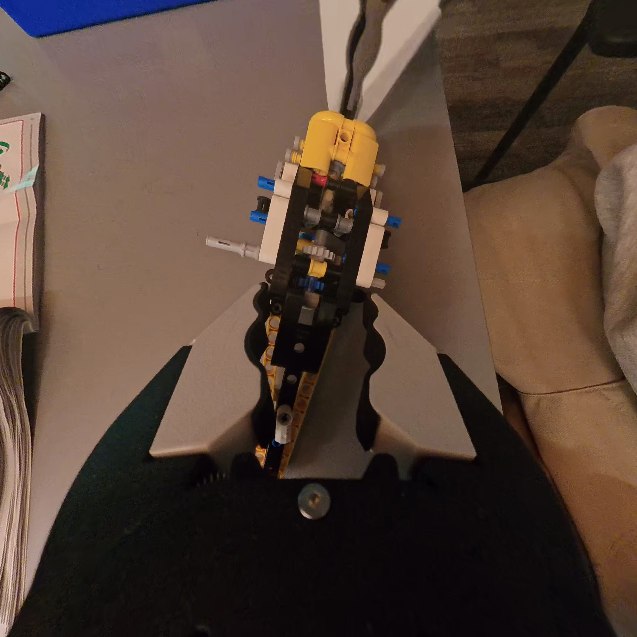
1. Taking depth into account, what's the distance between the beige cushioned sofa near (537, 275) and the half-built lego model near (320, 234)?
Around 189 millimetres
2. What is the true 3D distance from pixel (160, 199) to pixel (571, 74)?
Around 1675 millimetres
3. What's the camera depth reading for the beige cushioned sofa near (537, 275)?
Around 211 millimetres
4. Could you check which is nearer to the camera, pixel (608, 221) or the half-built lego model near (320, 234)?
The half-built lego model near (320, 234)
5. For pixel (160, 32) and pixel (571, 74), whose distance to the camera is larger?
Pixel (571, 74)
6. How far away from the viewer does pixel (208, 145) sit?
Around 217 millimetres
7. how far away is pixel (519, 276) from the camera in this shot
Around 214 millimetres
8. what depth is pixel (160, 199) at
Around 207 millimetres
